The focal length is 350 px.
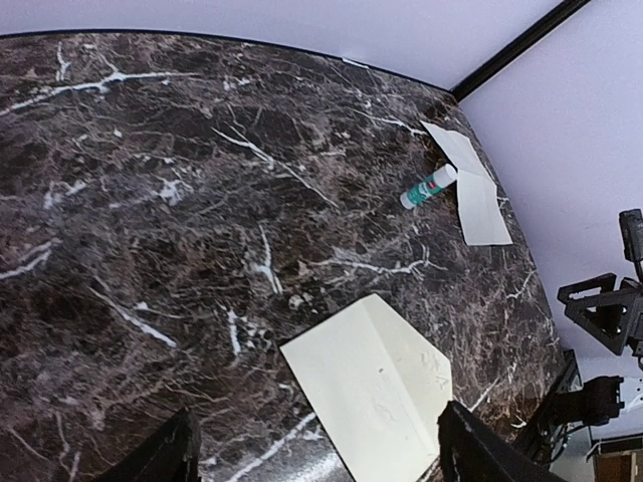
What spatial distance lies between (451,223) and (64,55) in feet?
1.939

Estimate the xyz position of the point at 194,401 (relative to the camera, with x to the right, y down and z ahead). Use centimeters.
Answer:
(-9.6, 12.8, 24.8)

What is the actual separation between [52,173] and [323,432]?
0.347 meters

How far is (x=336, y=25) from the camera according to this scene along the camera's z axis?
1.629 ft

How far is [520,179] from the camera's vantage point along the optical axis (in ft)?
2.406

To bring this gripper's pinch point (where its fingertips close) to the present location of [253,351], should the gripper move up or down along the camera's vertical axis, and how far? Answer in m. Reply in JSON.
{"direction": "down", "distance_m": 0.042}

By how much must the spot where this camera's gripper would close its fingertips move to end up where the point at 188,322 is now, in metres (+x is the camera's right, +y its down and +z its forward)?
(-0.106, 0.013, 0.178)

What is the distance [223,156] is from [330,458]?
0.323 meters

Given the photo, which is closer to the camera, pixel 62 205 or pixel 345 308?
pixel 62 205

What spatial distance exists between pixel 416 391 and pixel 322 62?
498 mm

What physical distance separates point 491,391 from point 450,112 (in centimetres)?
58.5

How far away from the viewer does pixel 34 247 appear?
0.220m

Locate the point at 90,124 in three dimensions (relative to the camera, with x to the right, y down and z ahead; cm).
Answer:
(-22.1, -11.8, 28.1)

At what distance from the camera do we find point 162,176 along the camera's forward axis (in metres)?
0.305

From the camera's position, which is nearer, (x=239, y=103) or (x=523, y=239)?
(x=239, y=103)

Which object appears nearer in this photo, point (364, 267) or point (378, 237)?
point (364, 267)

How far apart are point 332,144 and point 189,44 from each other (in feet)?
0.777

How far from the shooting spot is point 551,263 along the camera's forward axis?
2.261ft

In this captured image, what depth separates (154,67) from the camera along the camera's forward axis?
0.343 meters

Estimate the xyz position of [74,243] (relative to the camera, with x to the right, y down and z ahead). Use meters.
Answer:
(-0.198, 0.001, 0.241)

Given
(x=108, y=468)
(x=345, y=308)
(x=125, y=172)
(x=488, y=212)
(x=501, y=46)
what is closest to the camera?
(x=108, y=468)

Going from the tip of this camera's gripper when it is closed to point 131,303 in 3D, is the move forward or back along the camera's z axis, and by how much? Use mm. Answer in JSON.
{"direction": "forward", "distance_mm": 158}

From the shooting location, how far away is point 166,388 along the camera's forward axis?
240 mm

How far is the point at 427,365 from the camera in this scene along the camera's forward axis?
346mm

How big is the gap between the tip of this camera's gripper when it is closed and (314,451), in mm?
233

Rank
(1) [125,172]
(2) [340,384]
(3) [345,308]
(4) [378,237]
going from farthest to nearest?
(4) [378,237]
(3) [345,308]
(2) [340,384]
(1) [125,172]

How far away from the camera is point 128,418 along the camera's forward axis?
0.215 meters
